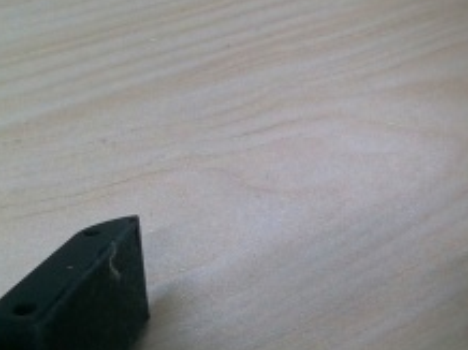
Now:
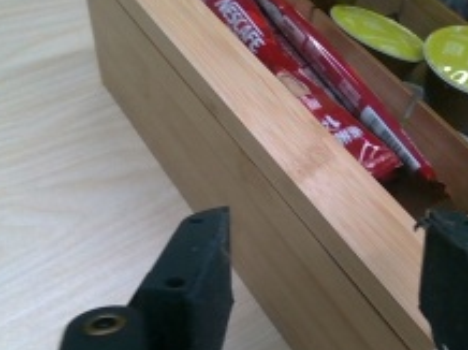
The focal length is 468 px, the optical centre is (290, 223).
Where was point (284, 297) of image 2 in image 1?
out of view
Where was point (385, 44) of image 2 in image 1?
out of view
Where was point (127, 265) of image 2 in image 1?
out of view
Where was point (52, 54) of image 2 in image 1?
out of view
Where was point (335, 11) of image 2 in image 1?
out of view
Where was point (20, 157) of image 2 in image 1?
[338, 40]
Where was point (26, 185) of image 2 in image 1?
[358, 85]
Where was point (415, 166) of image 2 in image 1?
out of view
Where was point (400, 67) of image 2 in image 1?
out of view
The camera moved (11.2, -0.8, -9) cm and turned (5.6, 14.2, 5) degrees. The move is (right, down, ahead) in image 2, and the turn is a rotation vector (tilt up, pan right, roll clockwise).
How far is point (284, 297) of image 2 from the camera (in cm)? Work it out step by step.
In image 1: out of view, so can't triangulate
Depth: about 18.5 cm
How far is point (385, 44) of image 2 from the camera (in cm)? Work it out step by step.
In image 1: out of view, so can't triangulate
Depth: about 21.3 cm
